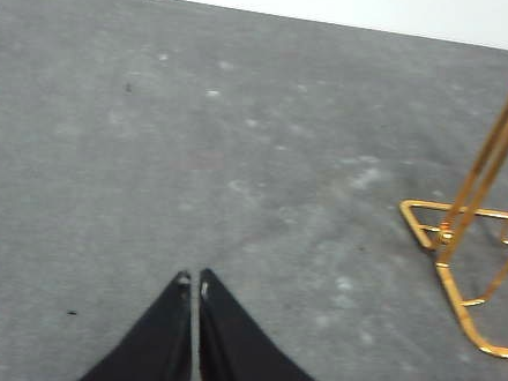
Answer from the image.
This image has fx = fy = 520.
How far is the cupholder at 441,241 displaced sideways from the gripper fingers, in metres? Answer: With respect to the gripper tips, the lateral displacement of the cupholder at 441,241 is 0.159 m right.
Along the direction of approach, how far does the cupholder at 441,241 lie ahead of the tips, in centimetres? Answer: Depth-wise, along the approach, the cupholder at 441,241 lies in front of the fingers by 19.7 cm.
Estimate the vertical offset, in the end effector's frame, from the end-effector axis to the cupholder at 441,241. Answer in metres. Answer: The up/down move of the end effector in its own frame that lines it up with the cupholder at 441,241 is 0.098 m down.
